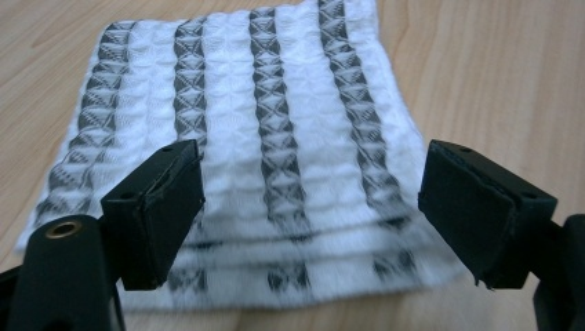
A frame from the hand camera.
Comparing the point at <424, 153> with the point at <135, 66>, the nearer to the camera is the point at <424, 153>.
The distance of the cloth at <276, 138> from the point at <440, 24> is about 12.0 cm.
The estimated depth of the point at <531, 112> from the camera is 13.9 cm.
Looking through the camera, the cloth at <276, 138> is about 13.6 cm away.
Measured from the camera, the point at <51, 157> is 13.4 cm away.
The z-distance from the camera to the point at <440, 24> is 17.0 cm.
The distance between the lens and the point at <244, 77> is 15.3 cm.
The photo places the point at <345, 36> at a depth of 16.4 cm.
